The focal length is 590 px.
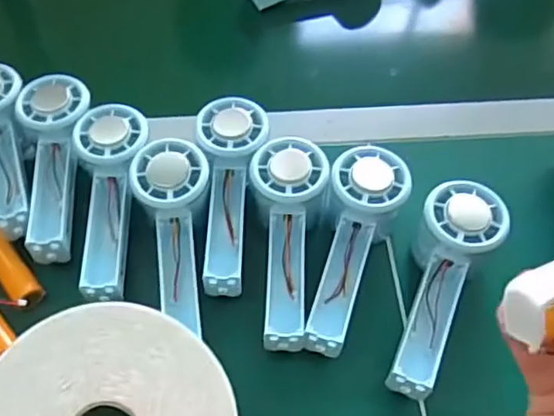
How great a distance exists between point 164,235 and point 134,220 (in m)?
0.040

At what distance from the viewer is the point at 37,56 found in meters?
0.896

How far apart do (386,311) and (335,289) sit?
0.043 meters

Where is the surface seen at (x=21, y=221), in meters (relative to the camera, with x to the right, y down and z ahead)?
(-0.188, 0.010, 0.425)

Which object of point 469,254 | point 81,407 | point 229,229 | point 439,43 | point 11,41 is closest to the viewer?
point 81,407

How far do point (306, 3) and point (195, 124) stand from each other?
305 millimetres

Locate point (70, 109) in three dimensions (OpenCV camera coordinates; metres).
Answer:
(-0.163, -0.078, 0.460)

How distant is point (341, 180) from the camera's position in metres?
0.433

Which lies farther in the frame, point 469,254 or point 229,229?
point 229,229

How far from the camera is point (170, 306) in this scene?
16.88 inches

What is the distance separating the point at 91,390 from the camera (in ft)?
1.185

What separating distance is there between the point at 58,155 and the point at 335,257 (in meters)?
0.234

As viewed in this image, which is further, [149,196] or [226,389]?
[149,196]

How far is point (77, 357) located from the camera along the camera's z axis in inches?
14.34

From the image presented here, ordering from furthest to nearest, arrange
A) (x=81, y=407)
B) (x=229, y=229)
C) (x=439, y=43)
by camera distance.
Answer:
(x=439, y=43)
(x=229, y=229)
(x=81, y=407)

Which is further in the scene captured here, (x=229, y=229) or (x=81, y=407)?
(x=229, y=229)

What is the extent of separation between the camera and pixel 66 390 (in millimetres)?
359

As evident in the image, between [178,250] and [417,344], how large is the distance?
0.182 m

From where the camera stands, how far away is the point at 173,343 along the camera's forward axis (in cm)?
36.9

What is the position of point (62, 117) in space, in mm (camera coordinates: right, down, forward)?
(-168, -70, 455)

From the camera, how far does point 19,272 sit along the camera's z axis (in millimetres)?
431

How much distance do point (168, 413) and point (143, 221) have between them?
155mm

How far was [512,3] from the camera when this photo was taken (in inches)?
53.17
